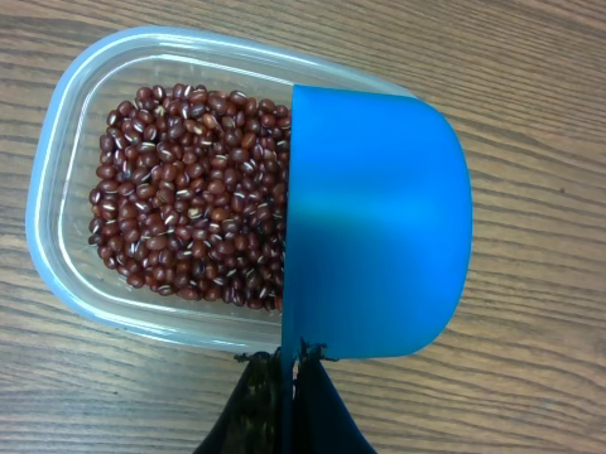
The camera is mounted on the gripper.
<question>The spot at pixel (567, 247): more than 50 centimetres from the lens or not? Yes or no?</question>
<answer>no</answer>
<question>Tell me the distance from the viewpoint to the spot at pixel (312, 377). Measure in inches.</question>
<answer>3.1 inches</answer>
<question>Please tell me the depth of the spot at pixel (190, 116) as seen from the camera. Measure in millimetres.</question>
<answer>172 millimetres</answer>
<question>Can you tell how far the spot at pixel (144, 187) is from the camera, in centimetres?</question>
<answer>16.7 centimetres</answer>
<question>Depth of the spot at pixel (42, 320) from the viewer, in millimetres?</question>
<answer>205 millimetres</answer>
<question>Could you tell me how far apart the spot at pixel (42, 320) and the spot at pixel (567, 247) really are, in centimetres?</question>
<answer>30.7 centimetres</answer>
